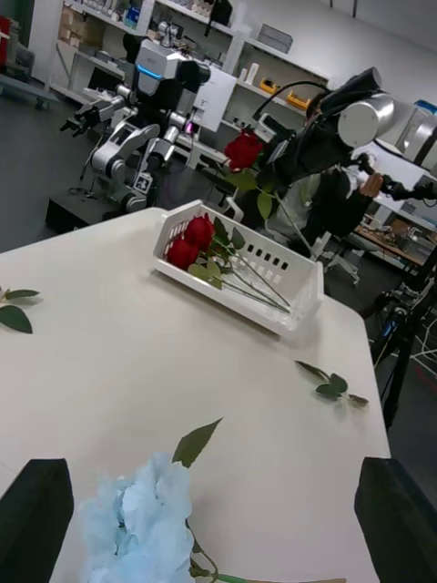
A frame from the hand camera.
The z-distance from the camera to the white slotted plastic box at (284, 325) is 2 feet.
The distance from the rose at (242, 149) to pixel (410, 376) is 9 feet.
Pixel (410, 376) appears at a camera distance of 9 feet.
The segment joining the white slotted plastic box at (284, 325) and pixel (256, 20) has a length of 20 feet.
The vector from pixel (183, 79) to pixel (84, 297) has a length of 6 feet.
Pixel (413, 434) lies at roughly 7 feet from the camera.
The distance from the camera to pixel (84, 297) comes out to 2 feet.
